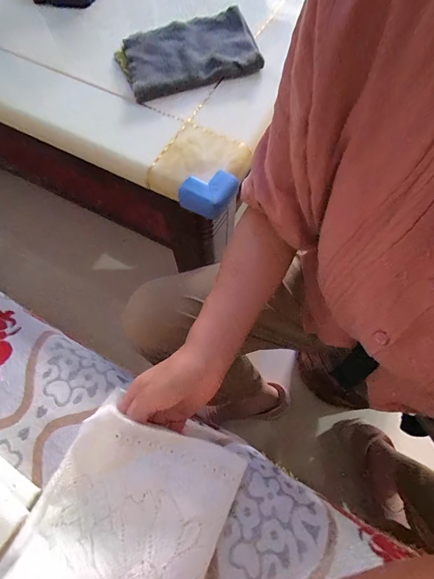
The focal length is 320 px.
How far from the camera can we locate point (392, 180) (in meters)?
0.22

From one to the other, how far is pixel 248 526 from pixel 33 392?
0.30 metres

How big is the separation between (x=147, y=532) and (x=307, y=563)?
17.3 cm

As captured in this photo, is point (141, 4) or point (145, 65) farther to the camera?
point (141, 4)

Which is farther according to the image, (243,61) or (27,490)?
(243,61)

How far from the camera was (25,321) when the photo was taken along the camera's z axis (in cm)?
46.9

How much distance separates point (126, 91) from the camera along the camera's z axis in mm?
530

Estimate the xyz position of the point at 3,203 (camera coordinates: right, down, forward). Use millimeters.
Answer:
(-825, -330, 1241)

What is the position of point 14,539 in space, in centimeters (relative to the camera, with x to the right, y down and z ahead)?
(-21.5, 26.6, 32.0)

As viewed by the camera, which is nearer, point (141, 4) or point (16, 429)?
point (16, 429)

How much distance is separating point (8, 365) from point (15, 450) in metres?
0.11

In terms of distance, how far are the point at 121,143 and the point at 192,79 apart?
5.92 inches

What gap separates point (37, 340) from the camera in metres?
0.45

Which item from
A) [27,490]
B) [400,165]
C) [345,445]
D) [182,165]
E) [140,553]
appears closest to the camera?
[400,165]

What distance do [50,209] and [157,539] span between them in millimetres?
1362

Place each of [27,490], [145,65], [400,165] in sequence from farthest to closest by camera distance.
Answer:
[145,65]
[27,490]
[400,165]

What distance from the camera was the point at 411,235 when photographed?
0.22 metres

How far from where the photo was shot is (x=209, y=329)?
349 mm

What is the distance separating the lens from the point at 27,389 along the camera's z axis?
1.315 ft

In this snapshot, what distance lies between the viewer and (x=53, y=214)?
138.1 centimetres

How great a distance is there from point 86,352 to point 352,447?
0.64m

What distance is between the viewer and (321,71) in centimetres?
20.5

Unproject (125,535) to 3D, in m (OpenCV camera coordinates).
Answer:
(-0.093, 0.251, 0.308)
